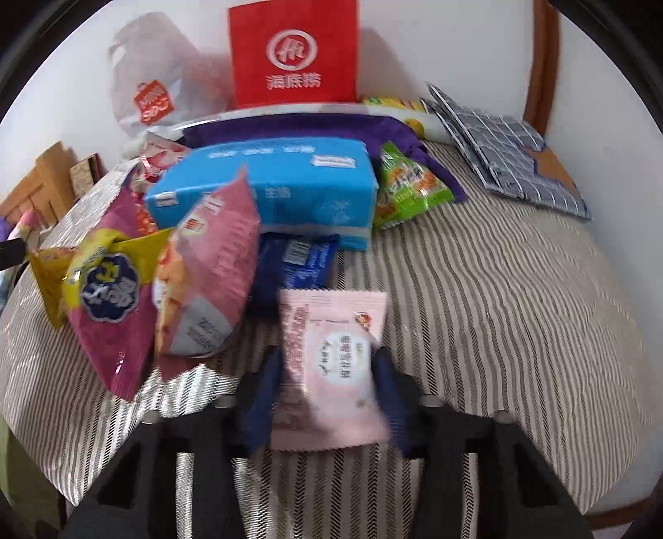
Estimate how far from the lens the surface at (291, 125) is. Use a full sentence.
The depth of the surface at (291, 125) is 13.5 inches.
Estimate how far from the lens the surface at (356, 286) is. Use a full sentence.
The depth of the surface at (356, 286) is 6.1 inches.
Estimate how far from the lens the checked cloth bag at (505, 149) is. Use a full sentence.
The depth of the checked cloth bag at (505, 149) is 11.9 inches.
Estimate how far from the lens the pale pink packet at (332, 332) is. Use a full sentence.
The depth of the pale pink packet at (332, 332) is 4.4 inches.
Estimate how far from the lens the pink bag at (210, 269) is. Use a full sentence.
The depth of the pink bag at (210, 269) is 3.8 inches.
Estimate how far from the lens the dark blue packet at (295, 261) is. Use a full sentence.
The depth of the dark blue packet at (295, 261) is 5.6 inches.
